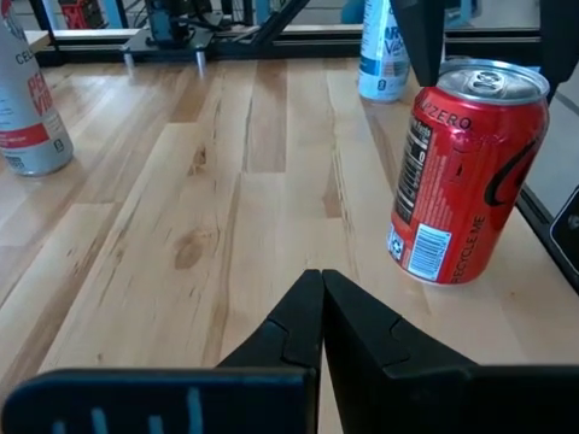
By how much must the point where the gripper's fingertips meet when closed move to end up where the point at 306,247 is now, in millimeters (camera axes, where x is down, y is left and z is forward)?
(2, -3, 168)

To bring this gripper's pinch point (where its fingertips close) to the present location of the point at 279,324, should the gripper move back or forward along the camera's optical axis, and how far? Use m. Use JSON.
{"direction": "back", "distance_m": 0.038}

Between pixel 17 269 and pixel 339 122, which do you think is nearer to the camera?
pixel 17 269

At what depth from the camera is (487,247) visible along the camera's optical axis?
22.5 centimetres

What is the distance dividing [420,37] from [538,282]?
176 mm

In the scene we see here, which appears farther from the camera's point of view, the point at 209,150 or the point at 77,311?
the point at 209,150

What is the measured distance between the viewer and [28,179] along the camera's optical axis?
350 mm

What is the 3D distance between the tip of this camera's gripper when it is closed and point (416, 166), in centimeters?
12.5

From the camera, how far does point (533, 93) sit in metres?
0.179

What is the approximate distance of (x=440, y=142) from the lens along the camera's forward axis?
0.628 ft

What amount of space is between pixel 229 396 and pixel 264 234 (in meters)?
0.254

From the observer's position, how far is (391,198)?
0.319 metres

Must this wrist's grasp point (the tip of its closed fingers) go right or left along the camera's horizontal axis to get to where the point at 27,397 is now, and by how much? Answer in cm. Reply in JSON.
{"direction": "left", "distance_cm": 3.3}

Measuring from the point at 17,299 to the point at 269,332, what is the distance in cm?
24.7

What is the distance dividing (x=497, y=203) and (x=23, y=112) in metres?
0.354

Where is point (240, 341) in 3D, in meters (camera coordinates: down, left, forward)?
(0.071, 0.028, 0.220)

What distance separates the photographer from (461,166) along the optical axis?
191mm

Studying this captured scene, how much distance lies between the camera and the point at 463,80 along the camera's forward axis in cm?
19.0

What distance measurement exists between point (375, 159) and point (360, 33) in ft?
1.140

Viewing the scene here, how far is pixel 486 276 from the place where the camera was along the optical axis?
0.831 feet

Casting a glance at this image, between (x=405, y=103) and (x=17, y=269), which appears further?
(x=405, y=103)

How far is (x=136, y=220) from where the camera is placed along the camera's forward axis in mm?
304

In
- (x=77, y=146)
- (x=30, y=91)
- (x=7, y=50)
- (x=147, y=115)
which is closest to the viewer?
(x=7, y=50)

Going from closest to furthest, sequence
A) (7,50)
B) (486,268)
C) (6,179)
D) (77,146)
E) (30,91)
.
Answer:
1. (486,268)
2. (7,50)
3. (30,91)
4. (6,179)
5. (77,146)

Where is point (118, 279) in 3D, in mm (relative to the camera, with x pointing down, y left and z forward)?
(41, 113, 257)

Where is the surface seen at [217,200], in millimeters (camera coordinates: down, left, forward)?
(-13, 59, 322)

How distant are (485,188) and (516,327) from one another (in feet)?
0.293
